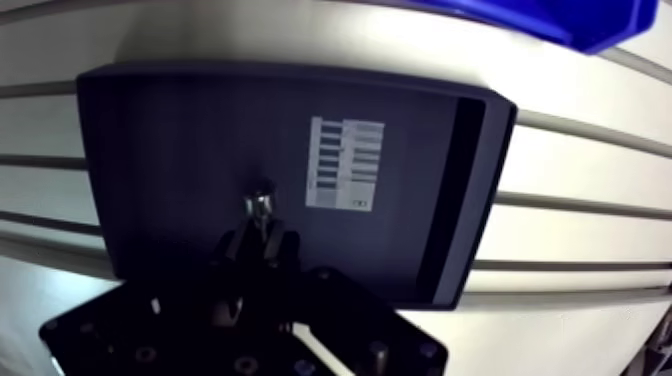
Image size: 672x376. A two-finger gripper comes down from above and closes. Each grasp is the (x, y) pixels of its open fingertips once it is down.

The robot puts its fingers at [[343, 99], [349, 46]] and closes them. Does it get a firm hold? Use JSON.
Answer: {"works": true}

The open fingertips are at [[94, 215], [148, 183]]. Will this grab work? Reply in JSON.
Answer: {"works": true}

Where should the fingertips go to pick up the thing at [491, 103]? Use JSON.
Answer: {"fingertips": [[288, 95], [291, 42]]}

